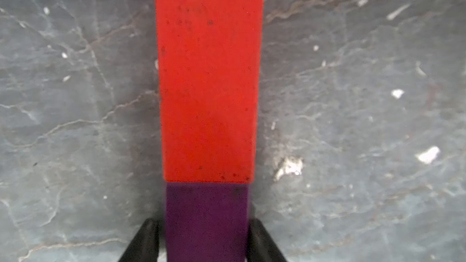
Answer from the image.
Please give the horizontal and the vertical move that line up the jaws with the long red block seen at x=207, y=72.

0.001 metres to the left; 0.064 metres up.

Tell me how far into the scene the long purple block seen at x=207, y=240 sits, measured from the camera.

0.080 metres.

Tell me how far into the scene the long red block seen at x=207, y=72 sits, measured from the camera.

0.066 metres.

